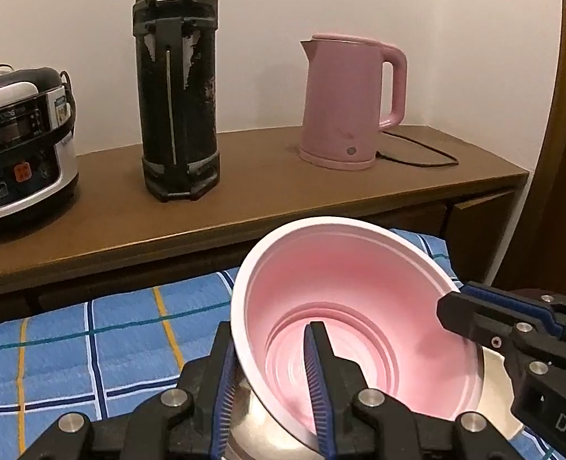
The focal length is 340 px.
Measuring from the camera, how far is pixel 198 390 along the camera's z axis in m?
0.08

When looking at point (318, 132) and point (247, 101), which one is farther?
point (247, 101)

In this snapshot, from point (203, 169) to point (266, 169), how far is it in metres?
0.14

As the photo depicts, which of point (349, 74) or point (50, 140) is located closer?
point (50, 140)

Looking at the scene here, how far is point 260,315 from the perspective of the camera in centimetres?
14.7

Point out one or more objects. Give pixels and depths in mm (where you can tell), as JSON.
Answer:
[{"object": "brown cabinet", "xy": [153, 227], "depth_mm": 386}, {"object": "white plate", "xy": [498, 389], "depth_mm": 234}, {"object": "steel bowl", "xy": [264, 450]}, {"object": "rice cooker", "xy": [8, 149], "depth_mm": 296}, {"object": "black flask", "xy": [178, 82], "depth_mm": 361}, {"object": "pink kettle", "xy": [348, 99], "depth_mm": 536}]

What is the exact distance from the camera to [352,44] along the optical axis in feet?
1.60

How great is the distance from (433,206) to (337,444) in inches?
22.81

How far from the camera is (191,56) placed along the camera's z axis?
37.5cm

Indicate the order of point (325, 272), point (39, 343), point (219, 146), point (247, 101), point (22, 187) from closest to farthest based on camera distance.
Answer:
point (325, 272) < point (39, 343) < point (22, 187) < point (219, 146) < point (247, 101)

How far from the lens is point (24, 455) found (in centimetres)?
4.8

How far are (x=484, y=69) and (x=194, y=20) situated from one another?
82.4 centimetres

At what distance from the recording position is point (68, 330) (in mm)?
287

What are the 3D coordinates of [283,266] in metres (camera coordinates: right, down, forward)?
(0.000, 0.017, 0.157)

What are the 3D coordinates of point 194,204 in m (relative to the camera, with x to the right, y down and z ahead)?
(-0.117, -0.034, 0.441)

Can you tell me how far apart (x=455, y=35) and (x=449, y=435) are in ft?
3.60

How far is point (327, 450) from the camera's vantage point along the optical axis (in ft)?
0.23

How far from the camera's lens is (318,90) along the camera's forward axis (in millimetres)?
544
